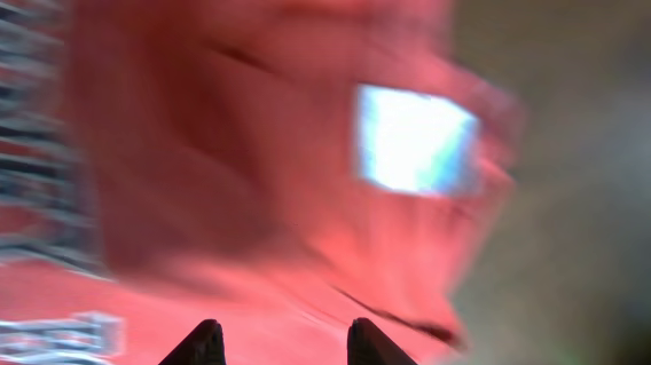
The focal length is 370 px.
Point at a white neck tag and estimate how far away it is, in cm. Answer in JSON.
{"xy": [415, 136], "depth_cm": 18.5}
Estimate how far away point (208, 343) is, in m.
0.079
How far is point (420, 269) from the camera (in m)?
0.196
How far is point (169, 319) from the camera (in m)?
0.180
